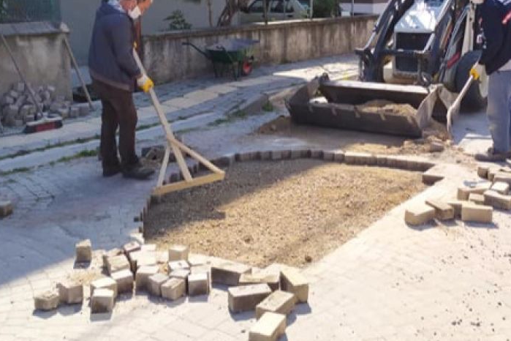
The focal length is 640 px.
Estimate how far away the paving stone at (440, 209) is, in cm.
527.7
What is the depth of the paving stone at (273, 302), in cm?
377.3
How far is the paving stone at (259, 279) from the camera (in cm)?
404.7
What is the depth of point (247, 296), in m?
3.857
